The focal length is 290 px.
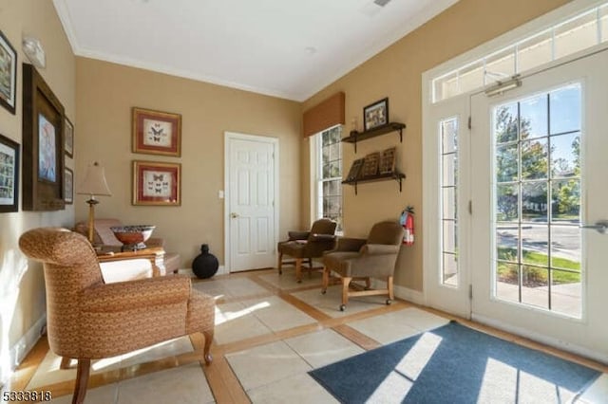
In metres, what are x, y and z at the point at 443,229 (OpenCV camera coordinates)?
(1.39, 0.27, 2.92)

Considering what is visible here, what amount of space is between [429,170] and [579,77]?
50.4 inches

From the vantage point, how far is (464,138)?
2.69m

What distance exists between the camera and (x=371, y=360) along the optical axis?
1.93m

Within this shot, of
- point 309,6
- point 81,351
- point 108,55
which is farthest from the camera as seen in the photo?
point 108,55

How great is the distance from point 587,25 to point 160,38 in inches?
157

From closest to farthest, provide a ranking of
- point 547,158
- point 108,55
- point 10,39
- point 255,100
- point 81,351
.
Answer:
1. point 81,351
2. point 10,39
3. point 547,158
4. point 108,55
5. point 255,100

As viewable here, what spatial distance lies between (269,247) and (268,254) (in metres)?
0.11

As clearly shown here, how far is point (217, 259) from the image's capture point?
172 inches

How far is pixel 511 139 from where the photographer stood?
93.6 inches

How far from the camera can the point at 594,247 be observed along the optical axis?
1.91 meters

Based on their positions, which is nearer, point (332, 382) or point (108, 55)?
point (332, 382)

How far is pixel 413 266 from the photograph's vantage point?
3.18 m

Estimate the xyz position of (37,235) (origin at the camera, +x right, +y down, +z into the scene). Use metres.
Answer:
(-1.26, 0.16, 1.39)

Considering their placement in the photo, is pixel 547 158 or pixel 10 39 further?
pixel 547 158

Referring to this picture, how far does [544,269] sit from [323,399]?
1.88 m

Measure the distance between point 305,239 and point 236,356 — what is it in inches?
104

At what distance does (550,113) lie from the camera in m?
2.14

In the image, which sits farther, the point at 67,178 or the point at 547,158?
the point at 67,178

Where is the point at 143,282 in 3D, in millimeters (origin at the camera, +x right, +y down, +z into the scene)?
(-904, 453, 1655)

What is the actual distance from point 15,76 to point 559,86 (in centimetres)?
365

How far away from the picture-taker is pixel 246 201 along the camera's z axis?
4.78 meters

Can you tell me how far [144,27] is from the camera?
3.25m
